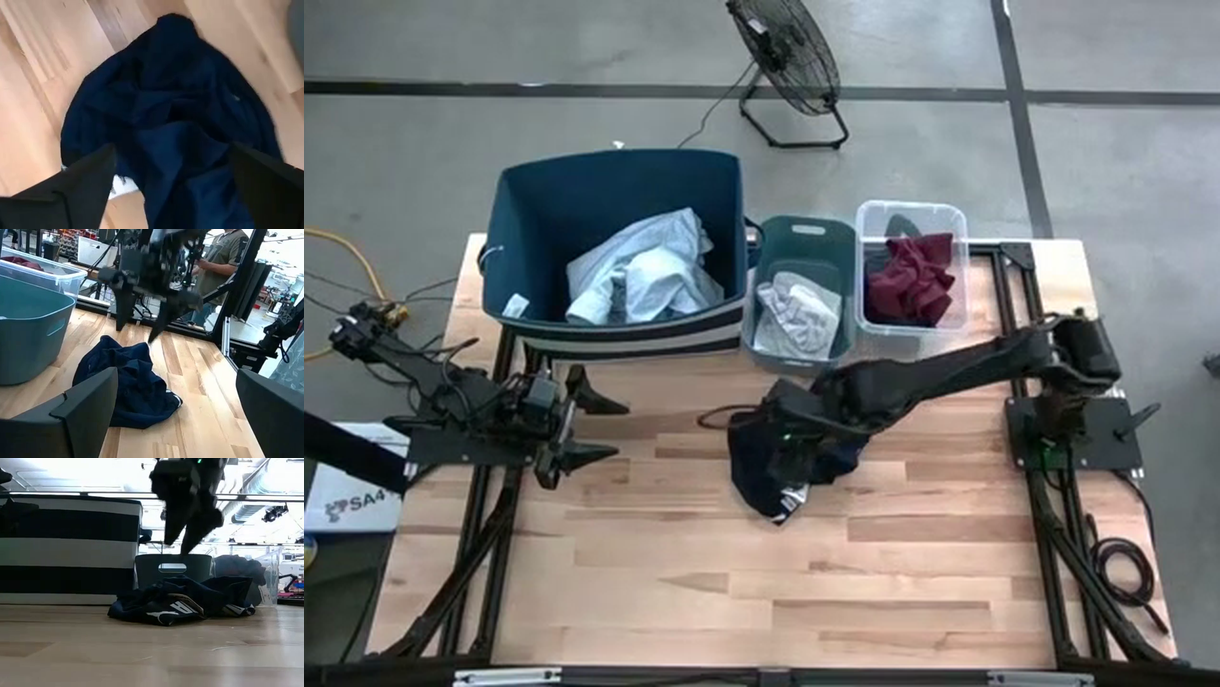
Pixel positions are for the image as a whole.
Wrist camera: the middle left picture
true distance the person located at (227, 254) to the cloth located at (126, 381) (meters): 2.424
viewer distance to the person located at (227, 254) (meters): 2.327
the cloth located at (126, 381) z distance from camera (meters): 0.363
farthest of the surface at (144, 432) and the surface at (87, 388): surface at (144, 432)
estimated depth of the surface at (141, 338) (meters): 0.699
